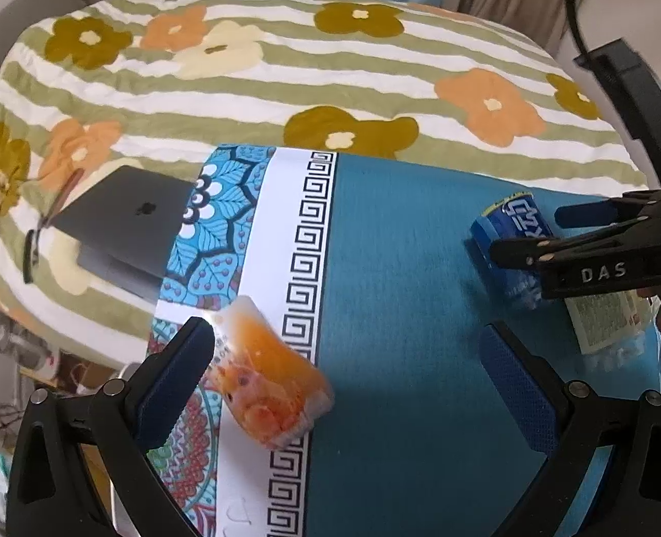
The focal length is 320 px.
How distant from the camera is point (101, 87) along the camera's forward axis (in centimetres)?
56.1

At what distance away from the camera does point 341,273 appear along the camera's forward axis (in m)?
0.243

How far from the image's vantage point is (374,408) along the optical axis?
206mm

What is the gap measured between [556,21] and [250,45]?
1.232 meters

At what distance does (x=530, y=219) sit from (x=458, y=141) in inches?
16.44

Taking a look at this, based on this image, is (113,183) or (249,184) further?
(113,183)

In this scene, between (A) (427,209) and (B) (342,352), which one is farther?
(A) (427,209)

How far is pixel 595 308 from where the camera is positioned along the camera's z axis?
18.3 cm

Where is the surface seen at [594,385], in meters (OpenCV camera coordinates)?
(0.240, 0.120, 0.202)

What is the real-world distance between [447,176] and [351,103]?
14.81 inches

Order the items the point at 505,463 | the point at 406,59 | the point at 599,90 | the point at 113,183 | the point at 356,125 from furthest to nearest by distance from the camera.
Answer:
the point at 599,90 → the point at 406,59 → the point at 356,125 → the point at 113,183 → the point at 505,463

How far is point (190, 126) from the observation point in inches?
21.50

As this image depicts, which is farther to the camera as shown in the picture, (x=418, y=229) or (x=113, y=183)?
(x=113, y=183)

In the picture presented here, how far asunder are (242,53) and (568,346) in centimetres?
83.9

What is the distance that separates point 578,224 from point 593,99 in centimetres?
112.1

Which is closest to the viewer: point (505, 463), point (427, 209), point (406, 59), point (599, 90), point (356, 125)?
point (505, 463)

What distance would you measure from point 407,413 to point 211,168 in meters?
0.269

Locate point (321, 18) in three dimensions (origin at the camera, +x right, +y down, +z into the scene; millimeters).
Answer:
(-36, -698, 684)

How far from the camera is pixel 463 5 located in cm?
88.3

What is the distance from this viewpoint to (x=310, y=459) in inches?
7.52

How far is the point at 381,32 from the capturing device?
0.667 meters

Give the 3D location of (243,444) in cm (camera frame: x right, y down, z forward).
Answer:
(-6.2, 12.5, 19.3)

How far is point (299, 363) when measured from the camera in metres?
0.175
